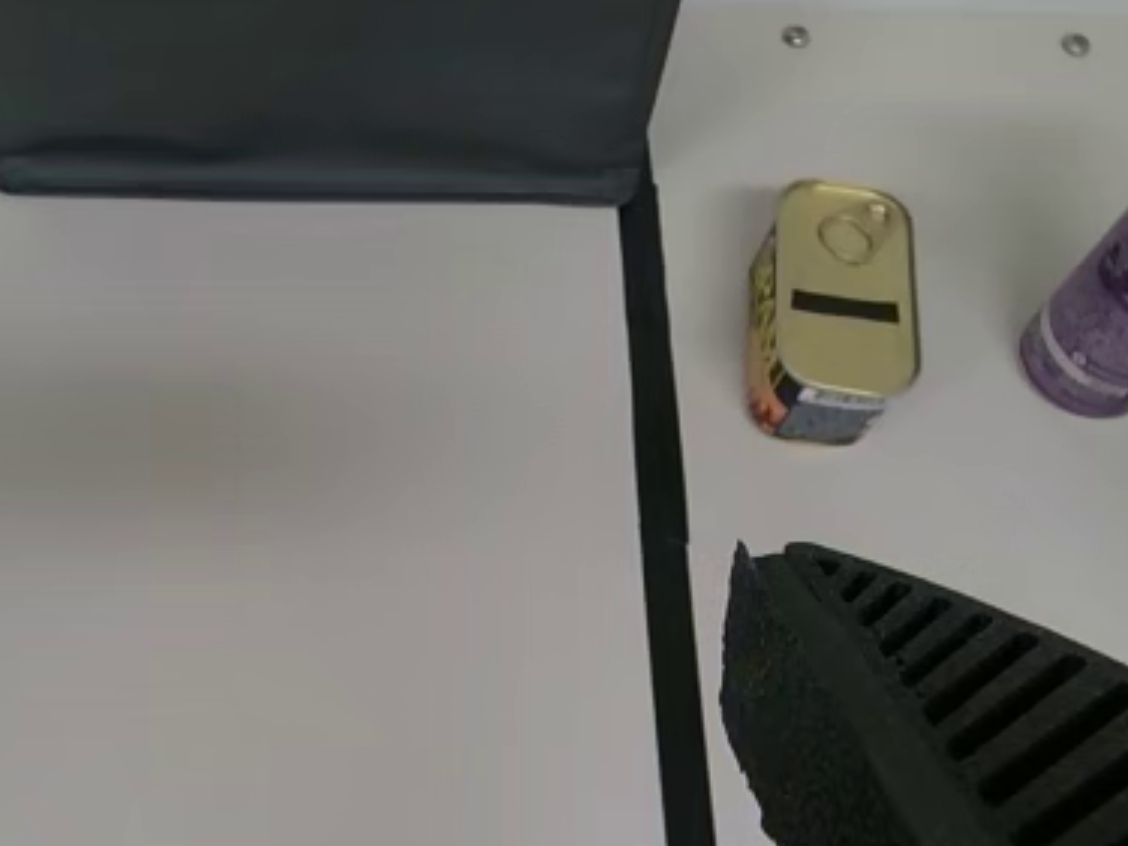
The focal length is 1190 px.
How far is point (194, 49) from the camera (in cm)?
46.4
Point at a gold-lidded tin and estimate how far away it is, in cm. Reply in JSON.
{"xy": [834, 278], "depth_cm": 46.8}
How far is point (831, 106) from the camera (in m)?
0.566
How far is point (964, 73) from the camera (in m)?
0.577
